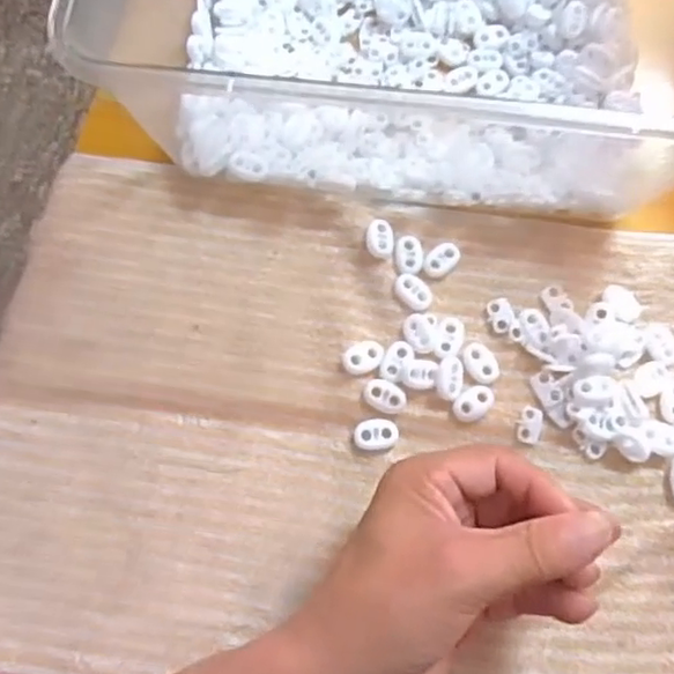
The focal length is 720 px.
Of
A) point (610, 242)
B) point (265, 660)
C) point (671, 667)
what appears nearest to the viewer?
point (265, 660)

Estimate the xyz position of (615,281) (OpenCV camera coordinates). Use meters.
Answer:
(0.156, -0.032, 0.399)

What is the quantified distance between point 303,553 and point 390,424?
75mm

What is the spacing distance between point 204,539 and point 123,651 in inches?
2.33

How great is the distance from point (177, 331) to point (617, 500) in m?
0.242

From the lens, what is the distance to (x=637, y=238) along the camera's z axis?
15.94 inches

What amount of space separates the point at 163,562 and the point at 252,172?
202mm

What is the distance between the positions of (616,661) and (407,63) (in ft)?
1.108

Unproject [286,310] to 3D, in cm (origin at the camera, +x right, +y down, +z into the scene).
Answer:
(-2.7, -1.5, 39.2)

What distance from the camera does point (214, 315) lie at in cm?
39.2

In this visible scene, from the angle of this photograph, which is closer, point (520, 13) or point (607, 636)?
point (607, 636)

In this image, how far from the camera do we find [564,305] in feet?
1.275

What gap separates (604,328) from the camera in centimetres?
37.7

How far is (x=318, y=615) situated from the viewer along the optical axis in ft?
0.944

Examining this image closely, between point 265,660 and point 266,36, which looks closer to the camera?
point 265,660

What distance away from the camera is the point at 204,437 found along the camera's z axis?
1.237 feet

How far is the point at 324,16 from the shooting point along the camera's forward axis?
1.420ft

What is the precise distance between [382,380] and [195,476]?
10.5 cm

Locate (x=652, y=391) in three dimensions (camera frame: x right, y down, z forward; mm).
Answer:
(165, 28, 378)

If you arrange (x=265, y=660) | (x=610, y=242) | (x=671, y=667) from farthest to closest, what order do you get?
(x=610, y=242), (x=671, y=667), (x=265, y=660)

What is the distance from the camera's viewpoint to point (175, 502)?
36.7 cm

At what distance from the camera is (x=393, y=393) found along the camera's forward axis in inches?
14.84

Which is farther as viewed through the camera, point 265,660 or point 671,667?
point 671,667
